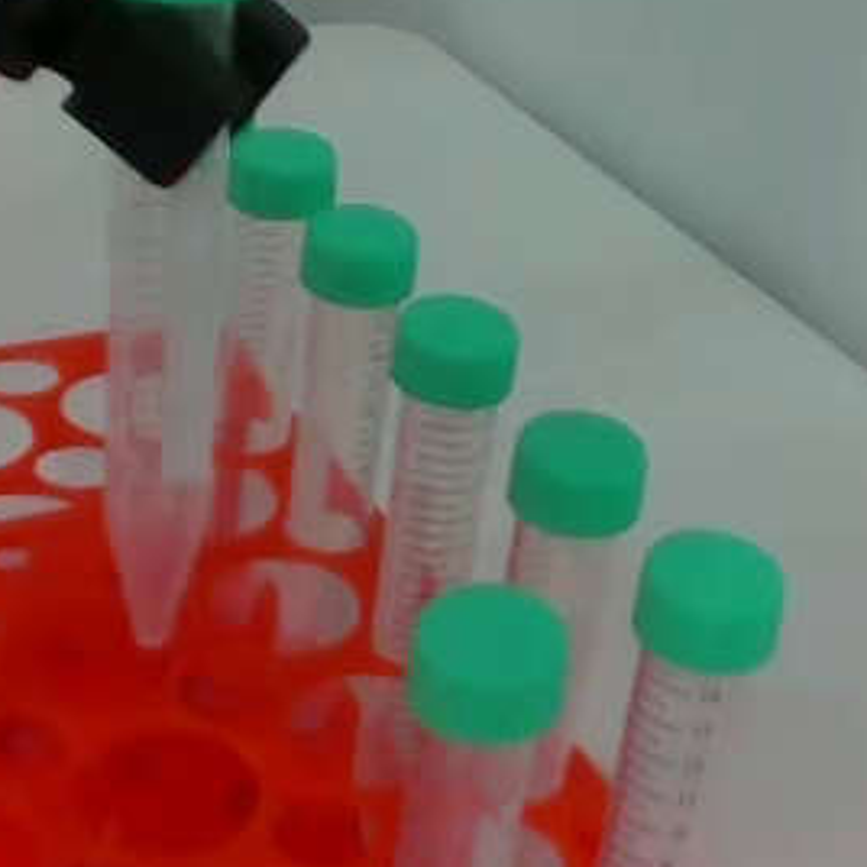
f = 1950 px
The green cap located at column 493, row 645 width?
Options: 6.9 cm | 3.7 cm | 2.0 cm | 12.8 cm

2.0 cm

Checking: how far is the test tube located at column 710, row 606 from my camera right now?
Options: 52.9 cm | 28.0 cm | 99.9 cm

28.0 cm

